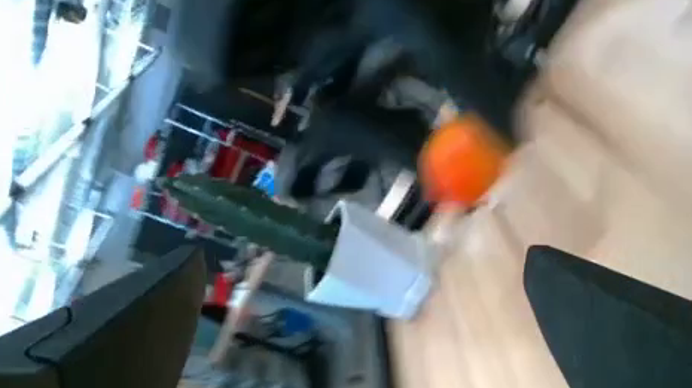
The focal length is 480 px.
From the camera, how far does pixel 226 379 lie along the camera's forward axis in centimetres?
290.6

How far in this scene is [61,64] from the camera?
397.0 cm

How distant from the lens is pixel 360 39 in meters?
0.215

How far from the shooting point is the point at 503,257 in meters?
0.526

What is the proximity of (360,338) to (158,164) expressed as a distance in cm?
310.9

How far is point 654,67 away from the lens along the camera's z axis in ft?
1.409

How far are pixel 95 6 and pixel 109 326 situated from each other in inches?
191.60

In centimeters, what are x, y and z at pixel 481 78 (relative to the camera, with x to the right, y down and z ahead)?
(5.0, -4.3, 17.9)

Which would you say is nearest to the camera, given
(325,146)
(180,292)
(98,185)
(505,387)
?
(180,292)

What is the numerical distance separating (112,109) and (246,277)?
129.44 inches

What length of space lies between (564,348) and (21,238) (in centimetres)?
569.7

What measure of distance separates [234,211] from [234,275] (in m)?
2.211

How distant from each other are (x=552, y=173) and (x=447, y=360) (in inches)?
9.34

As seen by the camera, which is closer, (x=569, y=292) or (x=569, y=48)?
(x=569, y=292)

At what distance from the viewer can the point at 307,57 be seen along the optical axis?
21.9cm

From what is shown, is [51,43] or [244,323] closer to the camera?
[244,323]

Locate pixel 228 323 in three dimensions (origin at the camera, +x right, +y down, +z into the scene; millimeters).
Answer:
(-647, 709, 2622)

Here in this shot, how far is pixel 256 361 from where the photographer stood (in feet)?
9.971

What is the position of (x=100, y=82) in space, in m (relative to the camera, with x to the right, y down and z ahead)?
(-2.391, -1.085, 4.547)

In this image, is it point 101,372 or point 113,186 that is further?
point 113,186

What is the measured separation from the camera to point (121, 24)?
451.1 cm

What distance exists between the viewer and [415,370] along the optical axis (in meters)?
0.604

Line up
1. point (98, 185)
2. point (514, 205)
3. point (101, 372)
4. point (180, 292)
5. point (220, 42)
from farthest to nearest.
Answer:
point (98, 185), point (514, 205), point (220, 42), point (180, 292), point (101, 372)
